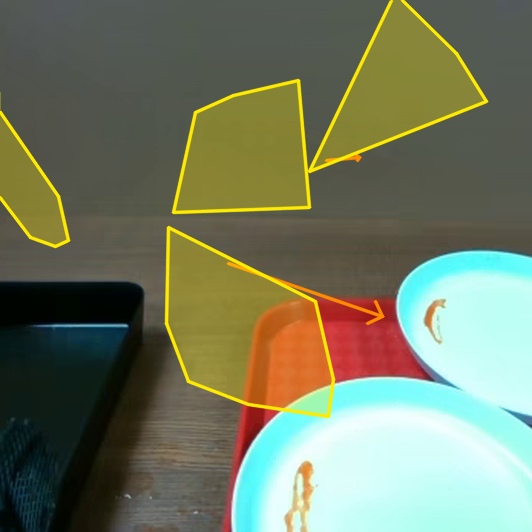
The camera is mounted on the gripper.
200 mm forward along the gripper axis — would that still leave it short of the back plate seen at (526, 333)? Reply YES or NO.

YES

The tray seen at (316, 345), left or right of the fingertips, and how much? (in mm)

right: 12 mm

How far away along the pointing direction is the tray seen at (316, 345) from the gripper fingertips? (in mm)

around 257 mm

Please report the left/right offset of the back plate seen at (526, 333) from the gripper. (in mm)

right: 178 mm

